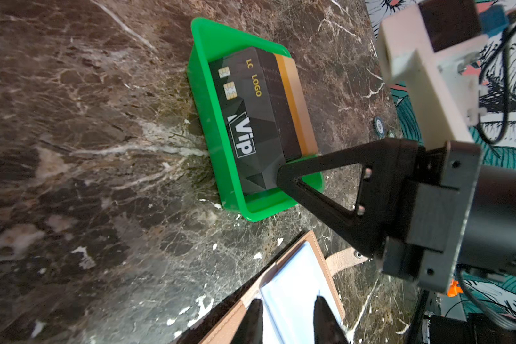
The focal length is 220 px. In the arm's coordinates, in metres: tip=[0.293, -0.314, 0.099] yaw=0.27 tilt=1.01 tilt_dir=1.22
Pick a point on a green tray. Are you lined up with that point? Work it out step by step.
Green tray: at (219, 40)
Spot straight below the gripper: (203, 289)
Error right in the image ≈ -0.022 m, after correcting for the viewing angle (in raw pixels, the point is right of the landing spot)
Error up in the image ≈ 0.162 m
Image right, in the arm's axes = (cos(yaw), sin(yaw)) = (cos(0.27), sin(0.27)) = (0.964, 0.267)
Image up, in the arm's axes = (-sin(yaw), cos(yaw)) = (-0.267, 0.964)
Move = error right · image right + error up · image up = -0.022 · (0.964, 0.267) + 0.162 · (-0.267, 0.964) = (-0.064, 0.150) m
New position = tip + move = (0.293, -0.314) + (-0.064, 0.150) = (0.229, -0.164) m
Distance to move = √((-0.064)² + 0.150²) = 0.163 m
Lined up (within 0.02 m)? 0.163 ≥ 0.02, so no
